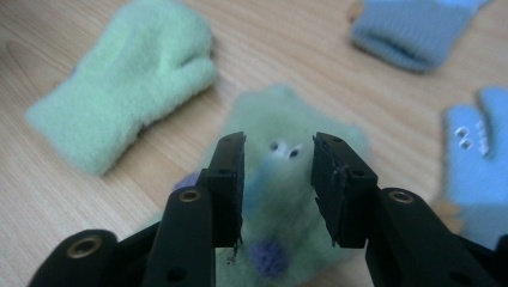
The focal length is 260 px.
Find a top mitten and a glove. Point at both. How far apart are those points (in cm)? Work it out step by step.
Top mitten: at (146, 67), depth ≈ 14.6 cm
Glove: at (477, 128), depth ≈ 13.7 cm
Gap across the image ≈ 18.3 cm
Depth gap = 14.6 - 13.7 = 0.9 cm
Distance = sqrt(gap across the image^2 + depth gap^2) = sqrt(18.3^2 + 0.9^2) = 18.3 cm
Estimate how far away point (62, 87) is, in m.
0.143
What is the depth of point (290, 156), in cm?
10.1
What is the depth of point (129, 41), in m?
0.154
